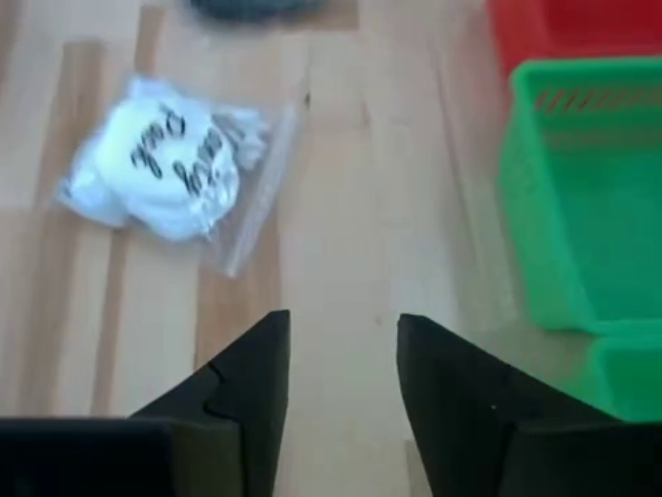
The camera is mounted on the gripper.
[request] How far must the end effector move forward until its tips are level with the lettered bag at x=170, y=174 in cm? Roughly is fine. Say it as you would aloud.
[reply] eleven centimetres
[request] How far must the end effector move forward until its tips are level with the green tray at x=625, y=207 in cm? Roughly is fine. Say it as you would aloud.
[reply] twelve centimetres
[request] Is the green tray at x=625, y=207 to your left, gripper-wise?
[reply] no
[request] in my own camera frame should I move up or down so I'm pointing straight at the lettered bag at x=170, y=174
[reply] up
